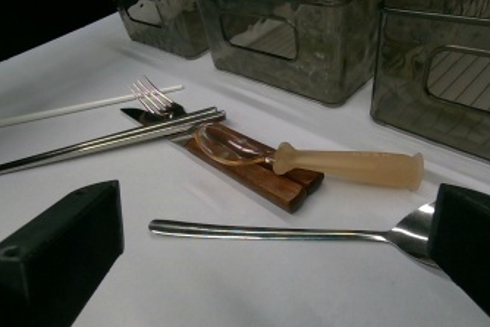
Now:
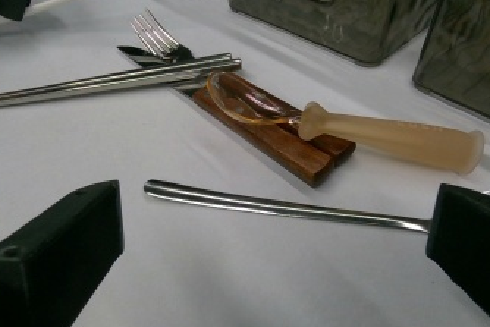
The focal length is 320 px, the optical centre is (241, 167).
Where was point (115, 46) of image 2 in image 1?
[118, 108]
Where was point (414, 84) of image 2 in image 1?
[372, 118]
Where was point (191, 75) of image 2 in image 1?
[184, 128]
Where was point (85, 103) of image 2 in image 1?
[95, 160]
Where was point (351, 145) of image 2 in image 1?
[319, 175]
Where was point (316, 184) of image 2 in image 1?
[292, 210]
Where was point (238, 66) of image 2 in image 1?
[223, 117]
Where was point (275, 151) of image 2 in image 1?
[256, 186]
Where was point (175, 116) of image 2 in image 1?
[172, 164]
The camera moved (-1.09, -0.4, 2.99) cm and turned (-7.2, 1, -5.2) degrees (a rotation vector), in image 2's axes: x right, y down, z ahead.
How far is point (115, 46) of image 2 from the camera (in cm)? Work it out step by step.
Same point in image 1: (118, 108)
Lens distortion: small
With the camera's turn undone = (118, 108) rotated by (7.2, -1, 5.2) degrees = (115, 53)
Shift in y = 53 − 46 = 7 px, too small to triangulate
Estimated depth ≈ 26.4 cm
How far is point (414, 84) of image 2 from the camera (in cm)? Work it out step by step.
Same point in image 1: (372, 118)
Lens distortion: small
With the camera's turn undone = (372, 118) rotated by (7.2, -1, 5.2) degrees = (375, 89)
Shift in x = 375 − 414 = -39 px
Pixels from centre = 375 − 241 = 134 px
Depth = (focal length × move right − pixels from centre × move ahead) ÷ shift = (320 × (-1.09) − 134 × 2.99) ÷ (-39) = (-348.8 − 400.66) ÷ (-39) = -749.46 ÷ (-39) = 19.2 cm
